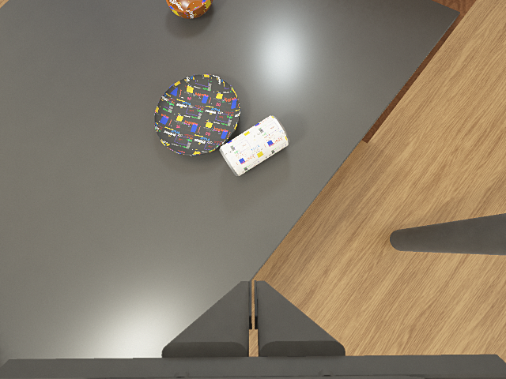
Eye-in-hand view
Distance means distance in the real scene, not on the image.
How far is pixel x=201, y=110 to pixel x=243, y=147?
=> about 173 mm
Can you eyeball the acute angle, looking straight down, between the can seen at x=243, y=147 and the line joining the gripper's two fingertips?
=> about 31°
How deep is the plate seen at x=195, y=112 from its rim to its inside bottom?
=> about 23 mm
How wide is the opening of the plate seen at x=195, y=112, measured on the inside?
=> about 187 mm
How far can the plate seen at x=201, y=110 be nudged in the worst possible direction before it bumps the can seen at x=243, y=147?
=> about 12 mm
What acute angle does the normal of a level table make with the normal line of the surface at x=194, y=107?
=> about 0°
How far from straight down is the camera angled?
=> about 15°
